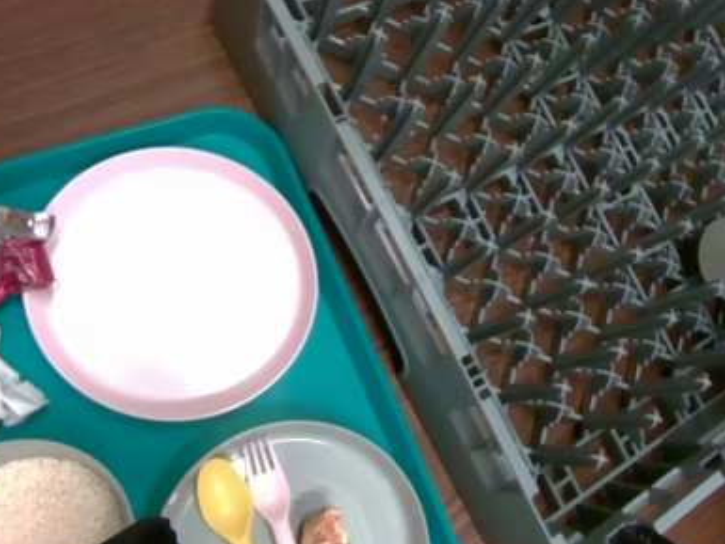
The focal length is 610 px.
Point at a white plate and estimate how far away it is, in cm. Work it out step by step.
Location: (170, 281)
Edges: (141, 416), (209, 152)
Size in pixels = √((209 - 141)² + (416 - 152)²) = 273 px
True size ≈ 18.6 cm
Depth = focal length · true size / size in pixels = 610 · 18.6 / 273 = 41.6 cm
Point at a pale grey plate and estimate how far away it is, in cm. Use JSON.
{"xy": [396, 501], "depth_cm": 44.2}
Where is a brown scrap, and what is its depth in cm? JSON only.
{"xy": [330, 543], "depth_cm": 41.2}
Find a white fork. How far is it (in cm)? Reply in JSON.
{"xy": [279, 539], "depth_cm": 40.8}
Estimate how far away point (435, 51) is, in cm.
50.7
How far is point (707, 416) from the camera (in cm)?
50.9
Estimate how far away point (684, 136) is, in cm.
56.4
